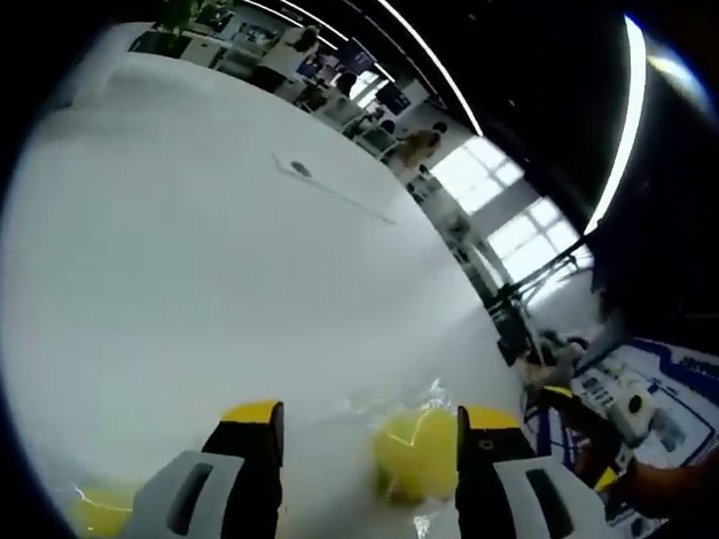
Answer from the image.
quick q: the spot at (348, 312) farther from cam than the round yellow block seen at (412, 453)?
Yes

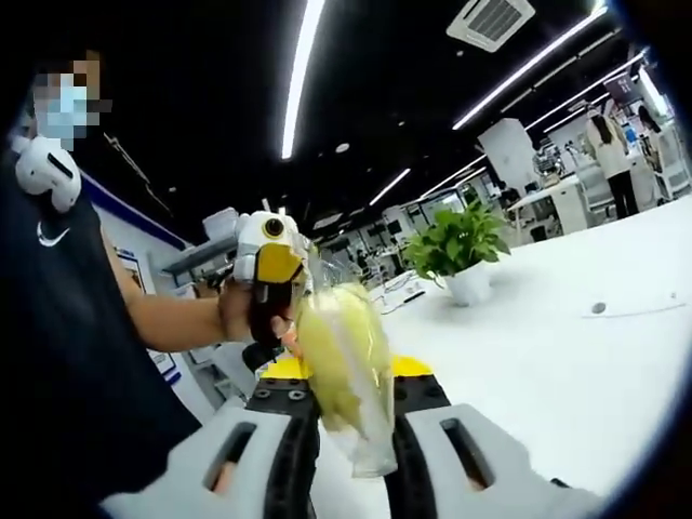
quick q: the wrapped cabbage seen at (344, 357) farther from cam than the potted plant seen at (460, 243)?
No

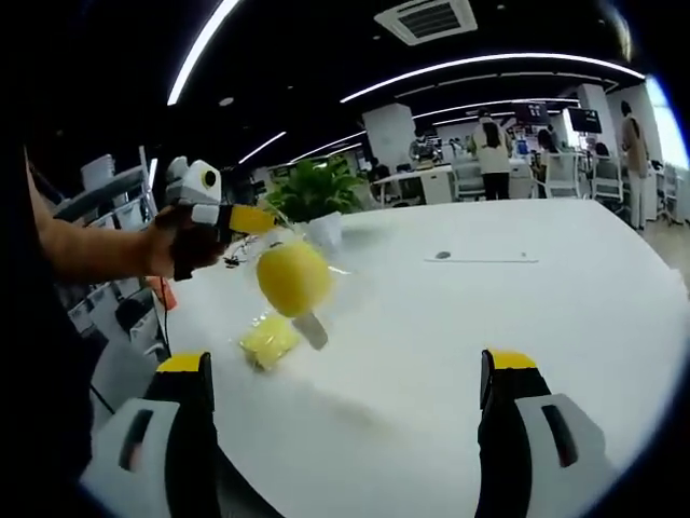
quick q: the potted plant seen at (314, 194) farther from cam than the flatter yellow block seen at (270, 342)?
Yes

